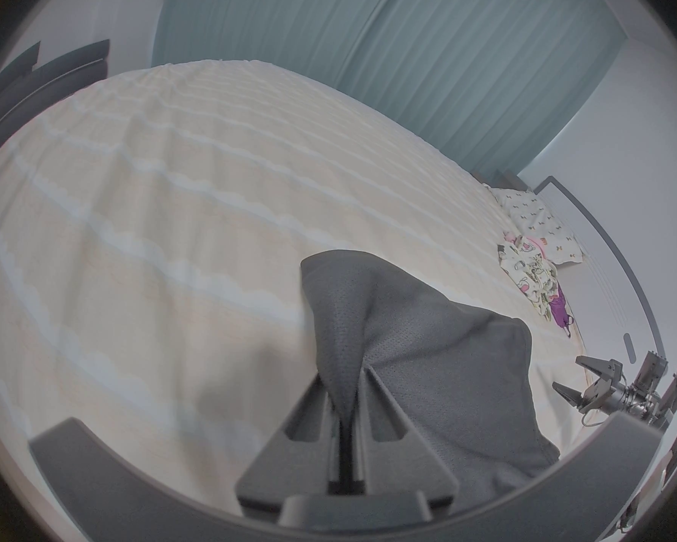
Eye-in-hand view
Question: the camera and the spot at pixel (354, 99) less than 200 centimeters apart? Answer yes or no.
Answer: yes

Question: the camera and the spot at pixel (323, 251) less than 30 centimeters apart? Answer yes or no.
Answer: yes

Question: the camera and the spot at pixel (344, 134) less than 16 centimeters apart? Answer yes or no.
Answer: no

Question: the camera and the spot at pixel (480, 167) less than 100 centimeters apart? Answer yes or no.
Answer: no

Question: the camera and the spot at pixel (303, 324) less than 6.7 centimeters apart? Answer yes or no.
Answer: no

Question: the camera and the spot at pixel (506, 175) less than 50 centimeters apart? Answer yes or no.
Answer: no

